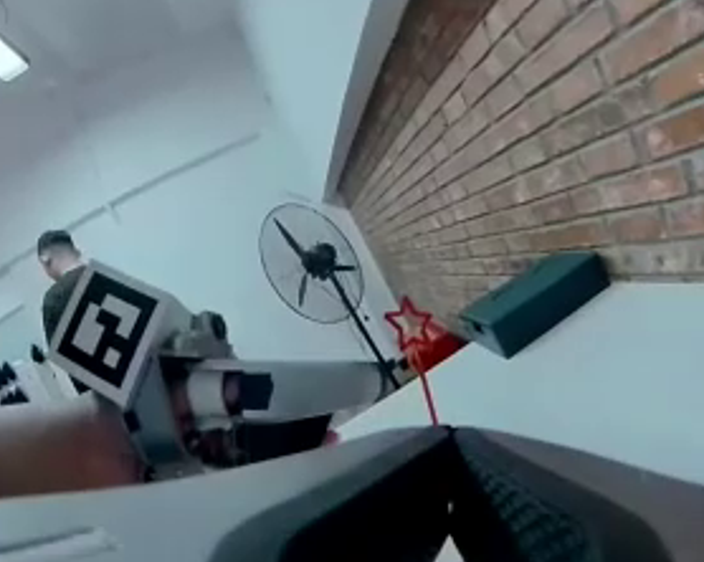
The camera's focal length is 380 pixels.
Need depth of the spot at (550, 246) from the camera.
That's 27.7 inches.
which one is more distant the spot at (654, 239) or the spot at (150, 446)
The spot at (654, 239) lies farther out.
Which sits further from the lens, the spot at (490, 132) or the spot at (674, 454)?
The spot at (490, 132), I'd say.
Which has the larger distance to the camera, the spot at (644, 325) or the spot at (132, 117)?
The spot at (132, 117) is more distant.
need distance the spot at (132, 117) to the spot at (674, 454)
Straight line: 134.9 inches.
